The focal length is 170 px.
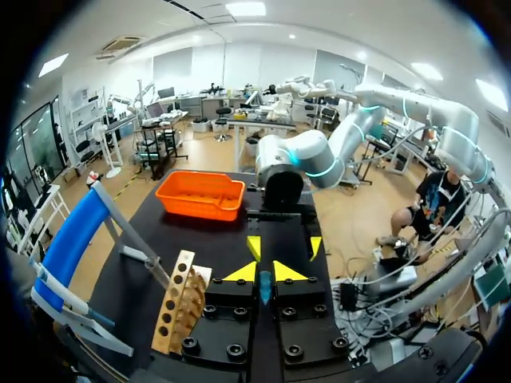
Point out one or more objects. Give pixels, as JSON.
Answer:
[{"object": "tube", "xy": [264, 288]}]

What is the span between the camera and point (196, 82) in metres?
4.031

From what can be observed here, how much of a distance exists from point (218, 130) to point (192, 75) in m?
2.719

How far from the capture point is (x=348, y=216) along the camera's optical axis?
175.0 centimetres

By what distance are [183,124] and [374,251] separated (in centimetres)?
484.0

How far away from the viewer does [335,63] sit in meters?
3.470

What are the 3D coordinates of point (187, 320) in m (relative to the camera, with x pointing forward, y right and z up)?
(0.264, -0.162, -0.255)

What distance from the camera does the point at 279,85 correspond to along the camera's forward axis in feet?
4.669

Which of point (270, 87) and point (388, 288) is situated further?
point (270, 87)

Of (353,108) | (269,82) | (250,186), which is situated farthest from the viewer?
(269,82)

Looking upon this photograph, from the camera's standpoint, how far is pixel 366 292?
0.878 meters

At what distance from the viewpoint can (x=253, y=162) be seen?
238.0cm

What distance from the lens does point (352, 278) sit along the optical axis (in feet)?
3.484

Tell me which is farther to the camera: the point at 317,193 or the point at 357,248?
the point at 317,193

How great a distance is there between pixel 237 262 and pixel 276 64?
515.1 centimetres

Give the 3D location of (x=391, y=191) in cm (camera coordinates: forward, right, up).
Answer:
(230.2, 219.7, 13.7)

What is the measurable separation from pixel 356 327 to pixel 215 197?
1.160 metres

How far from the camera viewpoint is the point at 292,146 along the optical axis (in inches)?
16.93
